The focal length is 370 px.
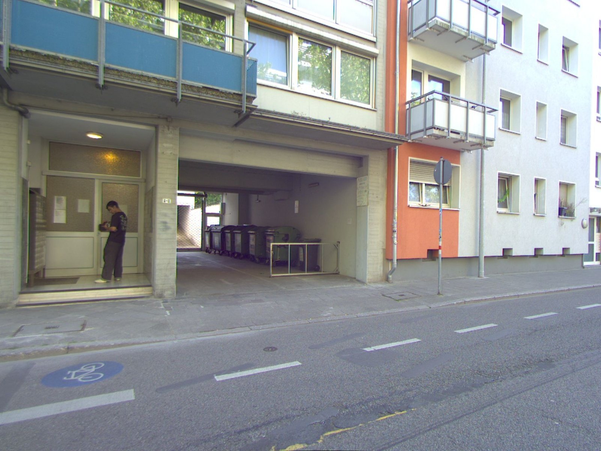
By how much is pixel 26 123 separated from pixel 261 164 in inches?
187

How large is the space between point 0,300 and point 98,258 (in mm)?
2756

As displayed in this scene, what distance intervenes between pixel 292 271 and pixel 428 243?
4123mm

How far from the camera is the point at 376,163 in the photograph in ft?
33.2

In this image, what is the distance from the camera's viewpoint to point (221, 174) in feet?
44.1

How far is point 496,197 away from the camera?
1282 cm

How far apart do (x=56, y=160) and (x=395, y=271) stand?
29.3 ft

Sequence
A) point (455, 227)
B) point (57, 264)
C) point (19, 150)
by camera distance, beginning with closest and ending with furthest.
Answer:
point (19, 150) < point (57, 264) < point (455, 227)

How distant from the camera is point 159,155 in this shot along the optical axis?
25.0 ft

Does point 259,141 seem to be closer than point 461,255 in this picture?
Yes

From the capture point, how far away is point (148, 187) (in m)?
7.98

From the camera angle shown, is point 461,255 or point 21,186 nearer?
point 21,186

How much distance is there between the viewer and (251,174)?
13.9 meters

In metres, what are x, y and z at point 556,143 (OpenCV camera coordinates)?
(10.06, -3.10, 13.84)

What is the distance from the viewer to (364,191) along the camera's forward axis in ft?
32.9

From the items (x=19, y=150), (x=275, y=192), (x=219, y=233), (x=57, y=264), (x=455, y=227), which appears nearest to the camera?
(x=19, y=150)

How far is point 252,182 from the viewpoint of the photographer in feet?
45.8

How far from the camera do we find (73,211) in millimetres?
9193

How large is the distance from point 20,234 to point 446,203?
35.3 feet

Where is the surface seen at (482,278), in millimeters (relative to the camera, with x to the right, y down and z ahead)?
(5489, 1521, 10748)

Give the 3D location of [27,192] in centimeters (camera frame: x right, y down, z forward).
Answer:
(-577, -68, 831)

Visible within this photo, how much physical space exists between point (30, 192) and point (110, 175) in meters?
1.62

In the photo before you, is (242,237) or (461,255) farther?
(242,237)
